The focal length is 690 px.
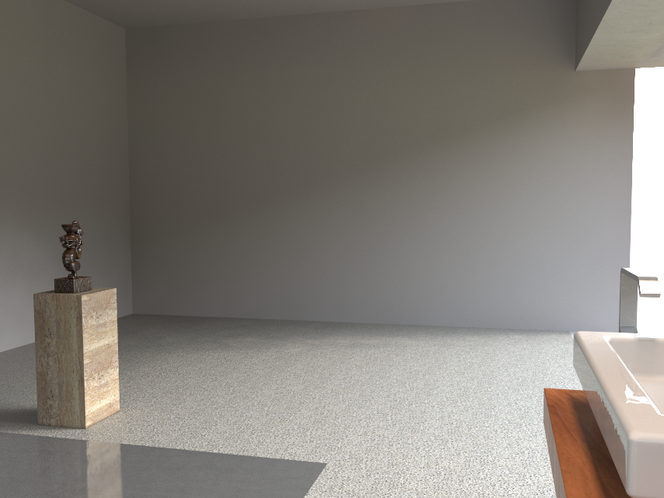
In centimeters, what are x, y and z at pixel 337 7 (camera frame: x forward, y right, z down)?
(649, 5, -226)

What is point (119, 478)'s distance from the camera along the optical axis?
2880 mm

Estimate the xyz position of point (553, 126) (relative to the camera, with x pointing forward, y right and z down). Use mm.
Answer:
(6214, 1978, -1097)

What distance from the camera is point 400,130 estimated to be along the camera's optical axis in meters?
6.55

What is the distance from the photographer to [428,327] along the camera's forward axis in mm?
6490

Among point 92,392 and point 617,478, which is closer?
point 617,478

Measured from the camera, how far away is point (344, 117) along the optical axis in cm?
667

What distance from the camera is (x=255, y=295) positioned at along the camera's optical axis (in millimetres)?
7006

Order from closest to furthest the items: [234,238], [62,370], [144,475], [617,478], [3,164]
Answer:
[617,478] → [144,475] → [62,370] → [3,164] → [234,238]

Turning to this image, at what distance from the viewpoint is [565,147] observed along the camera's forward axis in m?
6.20

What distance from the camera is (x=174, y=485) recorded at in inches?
111

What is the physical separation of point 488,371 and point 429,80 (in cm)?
296

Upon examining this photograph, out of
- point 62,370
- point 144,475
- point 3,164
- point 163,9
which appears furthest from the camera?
point 163,9

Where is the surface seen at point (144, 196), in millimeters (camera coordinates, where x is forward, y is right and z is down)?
(7238, -1976, -549)

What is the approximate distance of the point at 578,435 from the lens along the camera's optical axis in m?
1.31

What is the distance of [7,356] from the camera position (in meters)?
5.24

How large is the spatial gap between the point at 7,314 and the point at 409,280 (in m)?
3.55

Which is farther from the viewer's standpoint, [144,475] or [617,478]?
[144,475]

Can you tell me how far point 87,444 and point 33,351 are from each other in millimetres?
2454

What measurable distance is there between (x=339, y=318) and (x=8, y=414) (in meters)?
3.57

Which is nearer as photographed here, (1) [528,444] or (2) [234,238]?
(1) [528,444]

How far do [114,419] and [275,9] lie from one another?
432 centimetres

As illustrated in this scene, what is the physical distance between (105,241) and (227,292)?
4.35ft
